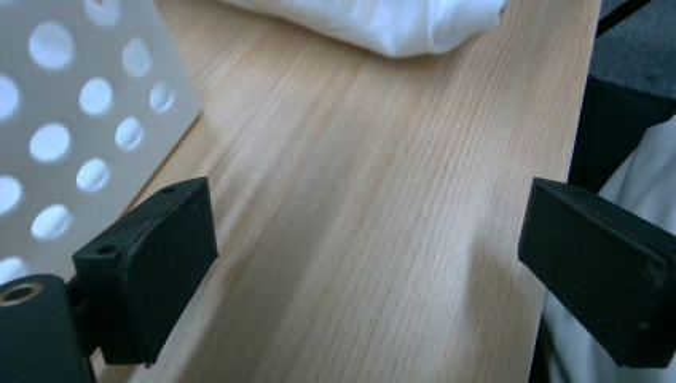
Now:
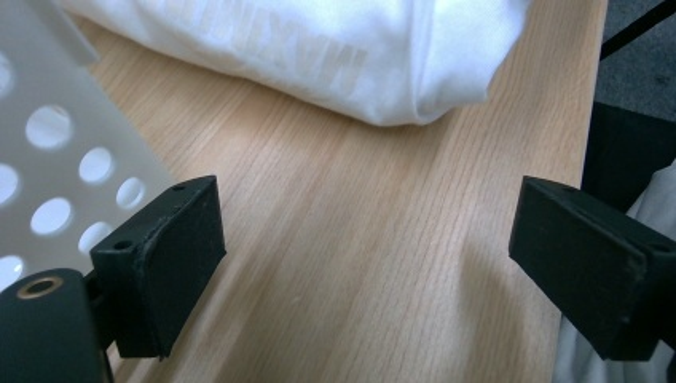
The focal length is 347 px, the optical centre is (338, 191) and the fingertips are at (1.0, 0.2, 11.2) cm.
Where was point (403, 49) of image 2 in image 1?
out of view
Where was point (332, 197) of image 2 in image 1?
[348, 119]
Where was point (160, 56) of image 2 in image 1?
out of view
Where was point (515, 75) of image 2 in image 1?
[521, 23]
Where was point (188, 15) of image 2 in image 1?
out of view
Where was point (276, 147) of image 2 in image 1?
[294, 76]
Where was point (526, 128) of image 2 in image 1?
[530, 68]
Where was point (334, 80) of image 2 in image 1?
[354, 8]
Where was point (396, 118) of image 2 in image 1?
[411, 47]
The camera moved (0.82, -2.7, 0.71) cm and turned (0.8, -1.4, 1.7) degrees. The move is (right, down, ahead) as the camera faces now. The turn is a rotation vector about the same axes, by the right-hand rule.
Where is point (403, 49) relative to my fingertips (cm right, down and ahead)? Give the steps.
Same point in image 1: out of view, so can't triangulate
Depth ≈ 10.5 cm
Right of the camera = (x - centre x) * depth / focal length = (403 - 338) * 10.5 / 347 = 2.0 cm
Down from the camera = (y - centre y) * depth / focal length = (49 - 191) * 10.5 / 347 = -4.3 cm
Offset = (right, down, depth) - fingertips = (2.0, -4.3, 10.5) - (1.0, 0.2, 11.2) = (1.0, -4.5, -0.7) cm
Between the fingers? no
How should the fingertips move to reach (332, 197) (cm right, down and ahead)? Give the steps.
Same point in image 1: (348, 119)
Lens distortion: small
Without the rotation = (348, 119) rotated by (-0.8, 1.4, -1.7) degrees = (354, 124)
Disparity in y = 124 - 197 = -73 px
Pixels from centre = 124 - 191 = -67 px
Depth = (focal length * move down - pixels from centre * move ahead) / disparity = (347 * (-2.7) - (-67) * 0.71) / (-73) = (-936.9 - (-47.57)) / (-73) = -889.33 / (-73) = 12.2 cm
Right of the camera = (x - centre x) * depth / focal length = (332 - 338) * 12.2 / 347 = -0.2 cm
Down from the camera = (y - centre y) * depth / focal length = (197 - 191) * 12.2 / 347 = 0.2 cm
Offset = (right, down, depth) - fingertips = (-0.2, 0.2, 12.2) - (1.0, 0.2, 11.2) = (-1.2, 0.0, 1.0) cm
Between the fingers? maybe
